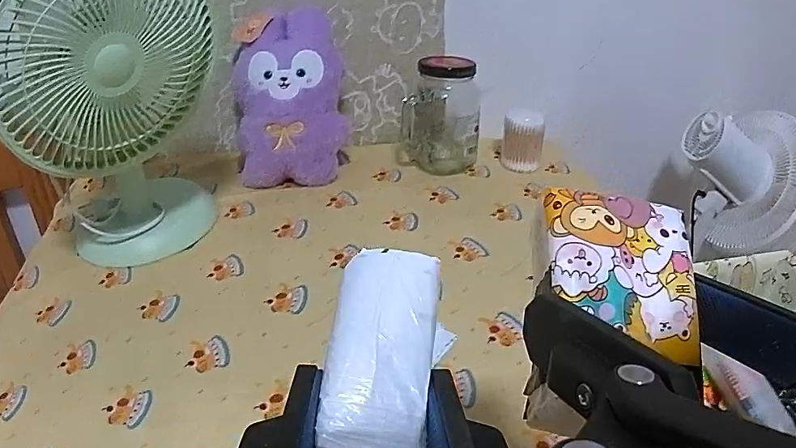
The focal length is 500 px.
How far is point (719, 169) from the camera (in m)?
0.629
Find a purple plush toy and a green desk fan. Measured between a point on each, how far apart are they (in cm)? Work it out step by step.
Purple plush toy: at (288, 71), depth ≈ 55.7 cm
Green desk fan: at (100, 42), depth ≈ 32.3 cm
Gap in the image plane ≈ 12.5 cm
Depth gap = 55.7 - 32.3 = 23.4 cm
Distance = √(gap in the image plane² + depth gap²) = √(12.5² + 23.4²) = 26.5 cm
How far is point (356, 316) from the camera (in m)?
0.119
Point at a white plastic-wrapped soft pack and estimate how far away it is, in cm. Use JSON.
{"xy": [383, 334], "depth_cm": 11.5}
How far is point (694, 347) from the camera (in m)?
0.113
